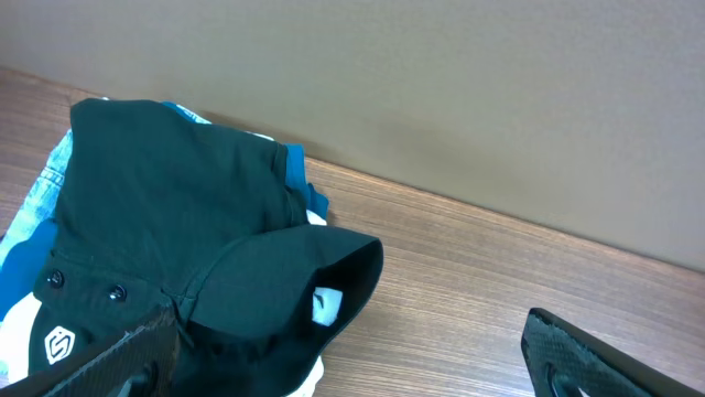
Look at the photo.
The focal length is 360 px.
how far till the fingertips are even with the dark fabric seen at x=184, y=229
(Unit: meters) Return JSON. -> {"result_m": 0.125}
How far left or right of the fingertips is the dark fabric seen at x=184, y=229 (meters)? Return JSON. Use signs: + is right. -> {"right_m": -0.108}
